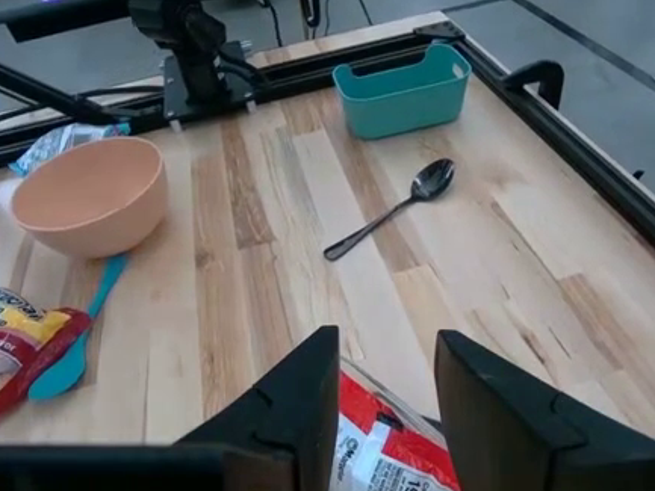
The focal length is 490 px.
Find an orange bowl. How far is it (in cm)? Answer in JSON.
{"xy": [90, 203], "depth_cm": 54.0}
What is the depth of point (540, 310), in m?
0.40
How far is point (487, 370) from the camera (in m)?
0.08
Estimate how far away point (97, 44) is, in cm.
312.8
